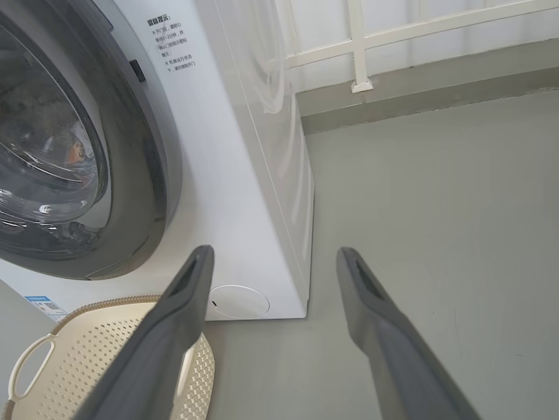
What is the distance between the white boxy washing machine at (240, 199) and point (400, 195), measured point to point? Use centimeters.
44.9 centimetres
how far is point (225, 152) from point (215, 398) in real life
Use centimeters.
36.5 centimetres
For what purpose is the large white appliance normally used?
Washing clothes
Which is further into the scene, point (129, 296) or point (225, 152)?
Point (129, 296)
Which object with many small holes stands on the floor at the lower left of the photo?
A beige plastic basket
Is point (527, 2) nearer the camera than the white boxy washing machine at (240, 199) is? Return a boolean.
False
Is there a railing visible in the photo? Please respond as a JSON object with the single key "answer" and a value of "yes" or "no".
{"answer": "yes"}
